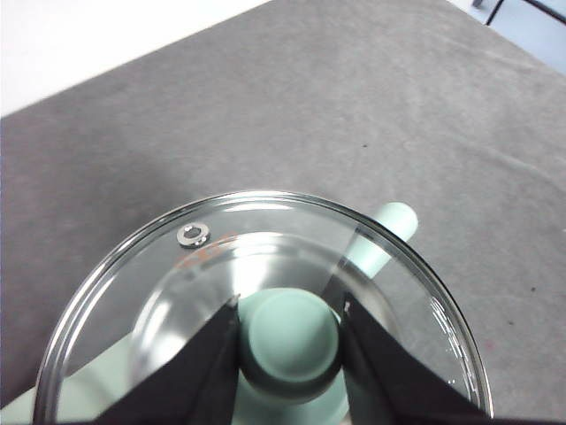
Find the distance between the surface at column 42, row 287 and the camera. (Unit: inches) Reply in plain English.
The distance between the lens and the surface at column 42, row 287 is 14.3 in.
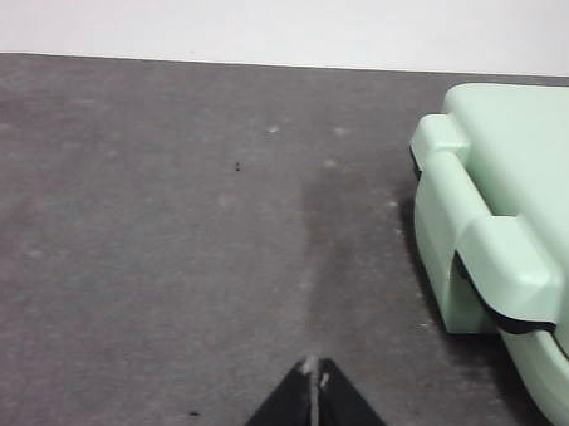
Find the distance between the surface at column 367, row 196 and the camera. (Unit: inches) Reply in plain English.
The distance between the lens and the surface at column 367, row 196 is 16.8 in.
